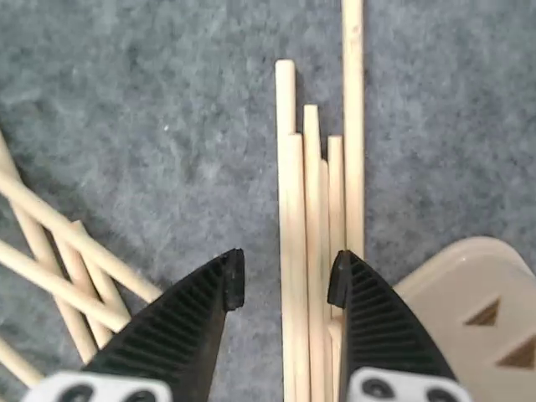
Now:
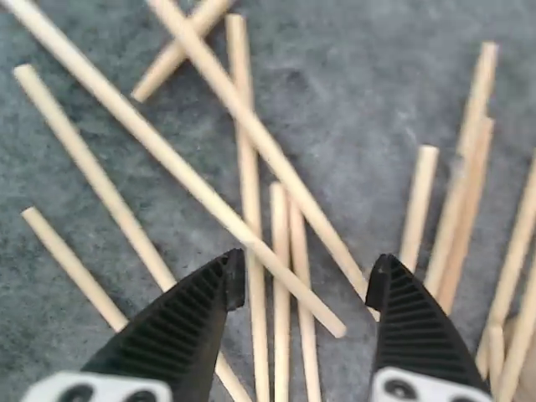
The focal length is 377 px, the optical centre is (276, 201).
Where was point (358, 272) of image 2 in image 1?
hidden
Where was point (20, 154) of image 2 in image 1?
out of view
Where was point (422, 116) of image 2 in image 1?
[191, 125]
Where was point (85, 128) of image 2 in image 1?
out of view
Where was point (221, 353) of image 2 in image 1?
hidden
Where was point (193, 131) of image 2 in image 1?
out of view
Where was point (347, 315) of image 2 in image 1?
hidden
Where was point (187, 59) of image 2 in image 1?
out of view
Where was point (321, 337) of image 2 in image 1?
hidden
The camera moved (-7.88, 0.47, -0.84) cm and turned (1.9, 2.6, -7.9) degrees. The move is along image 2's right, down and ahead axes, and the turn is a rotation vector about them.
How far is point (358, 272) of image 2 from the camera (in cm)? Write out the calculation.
In image 1: hidden, so can't triangulate
Estimated depth ≈ 14.1 cm
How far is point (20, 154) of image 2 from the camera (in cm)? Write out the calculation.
In image 1: out of view, so can't triangulate
Estimated depth ≈ 12.6 cm
